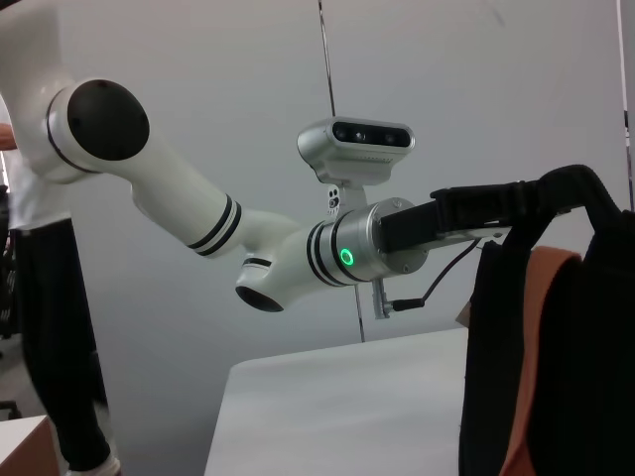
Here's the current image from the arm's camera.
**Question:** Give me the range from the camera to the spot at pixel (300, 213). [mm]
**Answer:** Somewhere near 844 mm.

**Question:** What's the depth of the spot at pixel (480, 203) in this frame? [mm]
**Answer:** Its depth is about 356 mm.

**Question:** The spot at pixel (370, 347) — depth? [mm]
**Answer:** 810 mm or so.

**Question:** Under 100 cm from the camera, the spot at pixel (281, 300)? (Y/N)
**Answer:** Y.

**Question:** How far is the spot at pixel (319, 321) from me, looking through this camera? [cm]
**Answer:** That's 87.0 cm.

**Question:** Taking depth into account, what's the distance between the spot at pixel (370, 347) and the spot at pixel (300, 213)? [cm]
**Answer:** Estimated: 20.9 cm.

